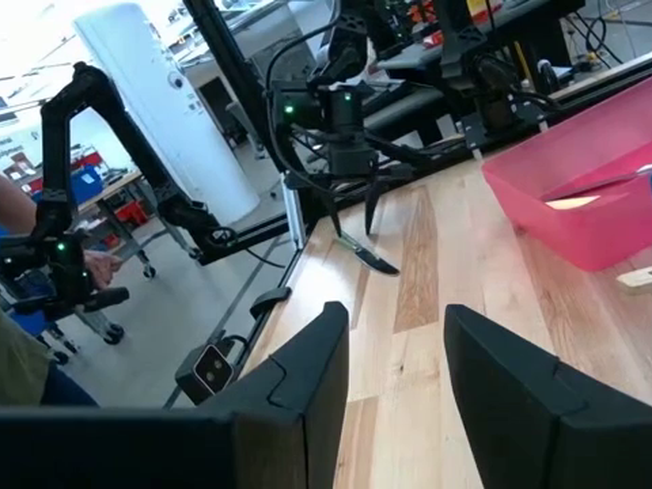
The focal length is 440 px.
Prompt: What is the depth value of point <554, 307>? Roughly is fine.
Response: 339 mm

Prompt: camera to point <254, 251> distance pls
Roughly is fine.
Response: 987 mm

Prompt: Can you tell how far point <50, 60> is from the camera? Roughly is fine.
Response: 4595 mm

Prompt: Compute the depth of point <318, 443> in camera coordinates. Roughly is fine.
Response: 67 mm

Prompt: Ranking point <186, 151> and point <400, 201> by distance from the camera, which comes out farther?
Response: point <186, 151>

